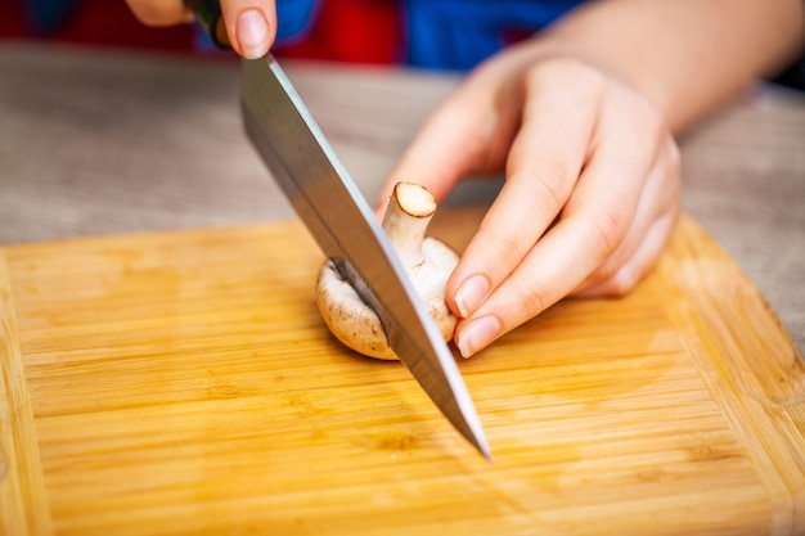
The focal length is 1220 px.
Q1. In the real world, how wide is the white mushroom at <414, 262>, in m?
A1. about 0.043 m

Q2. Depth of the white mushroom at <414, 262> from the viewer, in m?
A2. about 0.384 m

